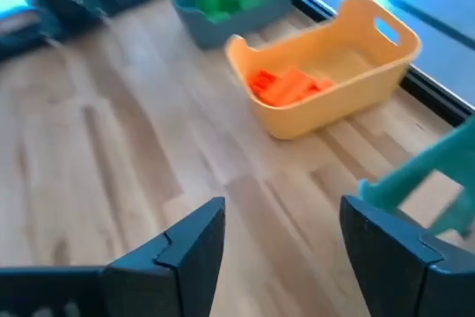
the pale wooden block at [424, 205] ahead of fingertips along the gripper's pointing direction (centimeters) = 14.1
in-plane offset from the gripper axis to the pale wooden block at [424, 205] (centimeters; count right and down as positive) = 14.7, 8.0
